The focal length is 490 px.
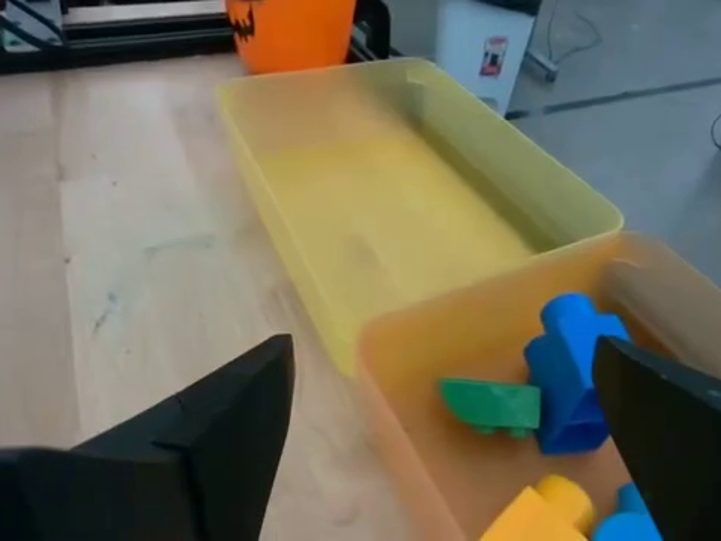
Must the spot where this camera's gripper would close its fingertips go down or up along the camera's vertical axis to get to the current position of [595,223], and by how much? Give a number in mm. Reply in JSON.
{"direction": "up", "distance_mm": 48}

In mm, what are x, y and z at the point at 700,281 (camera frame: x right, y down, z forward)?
(178, 6, 238)

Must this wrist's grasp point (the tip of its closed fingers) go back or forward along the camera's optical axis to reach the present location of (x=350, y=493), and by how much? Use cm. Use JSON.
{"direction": "forward", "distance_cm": 12.0}

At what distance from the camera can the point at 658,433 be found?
7.8 cm

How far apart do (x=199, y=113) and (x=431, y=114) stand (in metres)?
0.219

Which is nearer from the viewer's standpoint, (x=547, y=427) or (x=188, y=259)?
(x=547, y=427)

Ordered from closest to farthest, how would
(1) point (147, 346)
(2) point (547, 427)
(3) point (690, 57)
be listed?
(2) point (547, 427) → (1) point (147, 346) → (3) point (690, 57)

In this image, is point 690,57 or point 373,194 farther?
point 690,57

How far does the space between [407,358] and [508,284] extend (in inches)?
2.54

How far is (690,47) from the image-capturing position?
309.3cm

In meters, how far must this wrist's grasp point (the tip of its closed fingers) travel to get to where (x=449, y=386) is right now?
0.142

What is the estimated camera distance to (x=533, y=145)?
0.322m

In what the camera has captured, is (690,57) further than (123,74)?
Yes

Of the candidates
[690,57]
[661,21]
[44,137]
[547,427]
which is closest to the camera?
[547,427]

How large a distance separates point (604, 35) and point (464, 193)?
3.599m

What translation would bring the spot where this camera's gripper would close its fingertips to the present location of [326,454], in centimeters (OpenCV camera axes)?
(-3.6, 7.2, 13.3)

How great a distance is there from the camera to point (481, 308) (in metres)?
0.248

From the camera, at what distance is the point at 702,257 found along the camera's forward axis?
5.287 feet

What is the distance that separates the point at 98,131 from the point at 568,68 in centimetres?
294.4

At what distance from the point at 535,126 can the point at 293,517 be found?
7.720 feet

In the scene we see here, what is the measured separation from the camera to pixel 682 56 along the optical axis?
2981mm

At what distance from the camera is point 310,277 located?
24.9cm

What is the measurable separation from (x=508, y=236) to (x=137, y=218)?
27.0 centimetres

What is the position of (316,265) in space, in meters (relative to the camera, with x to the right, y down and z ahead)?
(-0.029, -0.004, 0.334)

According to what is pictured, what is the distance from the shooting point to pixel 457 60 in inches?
79.59

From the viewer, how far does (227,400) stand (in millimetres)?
75

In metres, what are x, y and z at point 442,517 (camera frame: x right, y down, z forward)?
(0.028, 0.084, 0.161)
